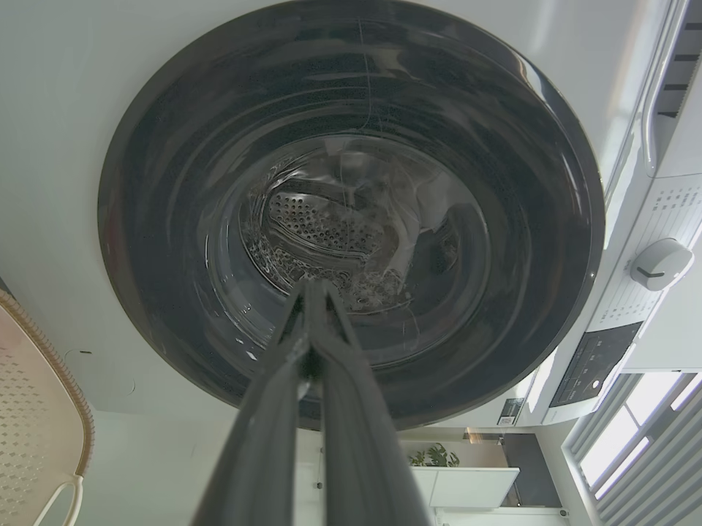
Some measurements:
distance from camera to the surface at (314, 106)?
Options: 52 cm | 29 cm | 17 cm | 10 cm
29 cm

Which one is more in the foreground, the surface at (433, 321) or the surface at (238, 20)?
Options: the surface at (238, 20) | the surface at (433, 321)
the surface at (238, 20)

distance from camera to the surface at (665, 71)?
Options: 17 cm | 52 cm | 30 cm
30 cm

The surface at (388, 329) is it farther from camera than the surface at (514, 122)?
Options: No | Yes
Yes

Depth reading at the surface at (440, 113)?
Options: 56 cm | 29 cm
29 cm

